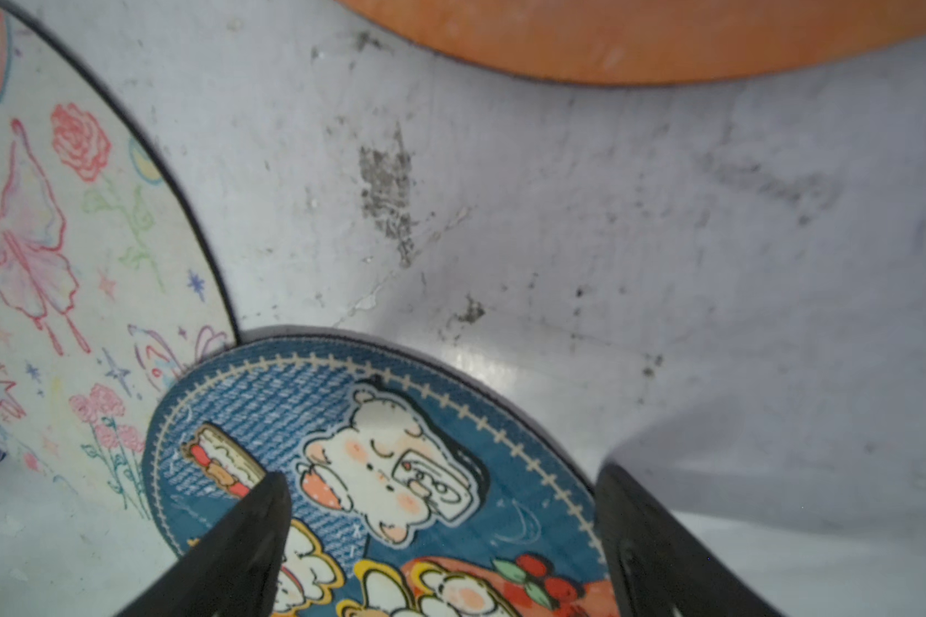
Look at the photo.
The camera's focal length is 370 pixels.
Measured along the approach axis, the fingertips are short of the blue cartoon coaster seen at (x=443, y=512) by 9 mm.
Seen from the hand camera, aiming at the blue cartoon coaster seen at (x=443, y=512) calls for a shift down.
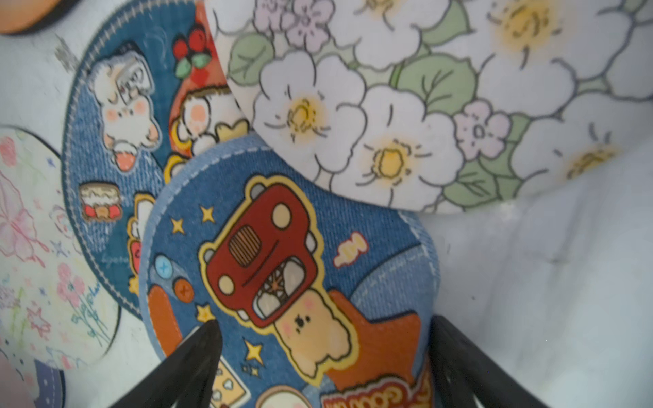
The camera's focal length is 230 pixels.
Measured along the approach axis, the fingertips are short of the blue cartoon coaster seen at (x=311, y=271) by 9 mm.
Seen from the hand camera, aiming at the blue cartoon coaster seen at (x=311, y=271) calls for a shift up.
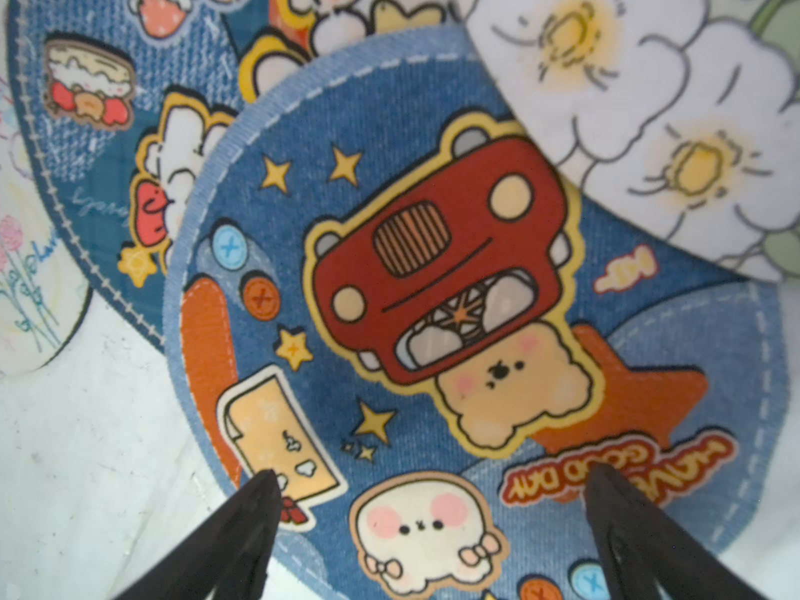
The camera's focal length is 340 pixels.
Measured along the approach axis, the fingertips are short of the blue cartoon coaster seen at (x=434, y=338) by 23 mm.
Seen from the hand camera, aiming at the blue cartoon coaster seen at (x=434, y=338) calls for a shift up.
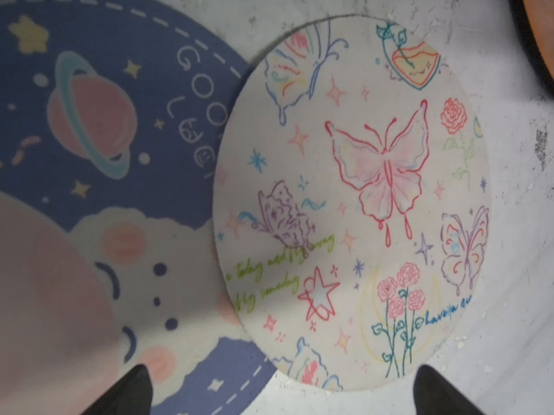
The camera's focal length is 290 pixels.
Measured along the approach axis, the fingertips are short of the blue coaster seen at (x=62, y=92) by 48 mm.
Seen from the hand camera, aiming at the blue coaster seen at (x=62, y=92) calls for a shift up.
